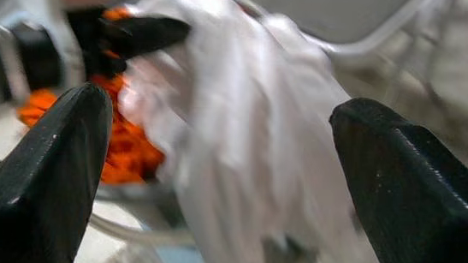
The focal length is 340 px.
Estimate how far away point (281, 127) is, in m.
0.31
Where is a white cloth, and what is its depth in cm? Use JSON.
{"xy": [237, 102], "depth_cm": 30.4}
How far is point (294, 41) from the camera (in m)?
0.36
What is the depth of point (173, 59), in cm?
33.9
